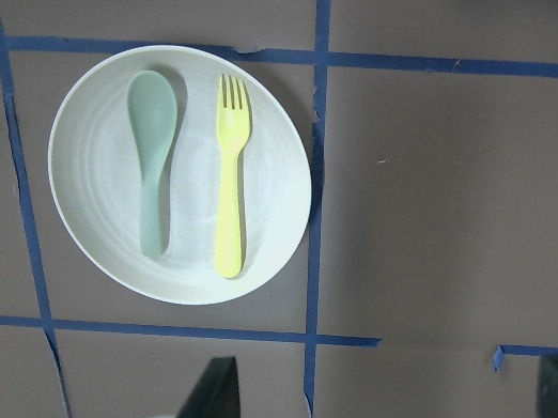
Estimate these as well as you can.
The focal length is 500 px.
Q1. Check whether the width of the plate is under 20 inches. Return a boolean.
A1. True

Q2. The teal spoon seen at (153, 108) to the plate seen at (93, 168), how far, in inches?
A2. 2.9 inches.

